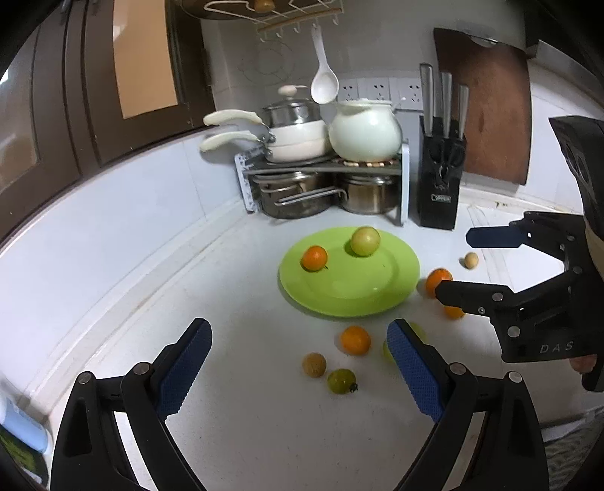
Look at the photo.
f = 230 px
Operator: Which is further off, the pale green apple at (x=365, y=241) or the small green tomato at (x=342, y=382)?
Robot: It's the pale green apple.
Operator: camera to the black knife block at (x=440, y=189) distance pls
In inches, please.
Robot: I'd say 15.3 in.
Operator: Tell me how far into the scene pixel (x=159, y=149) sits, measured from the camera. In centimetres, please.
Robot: Maybe 35.9 cm.
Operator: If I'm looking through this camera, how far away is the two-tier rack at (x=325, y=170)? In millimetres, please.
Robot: Roughly 449 mm from the viewpoint.
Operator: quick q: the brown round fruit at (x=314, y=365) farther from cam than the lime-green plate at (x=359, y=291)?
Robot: no
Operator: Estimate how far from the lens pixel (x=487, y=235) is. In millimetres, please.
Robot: Around 147 mm.
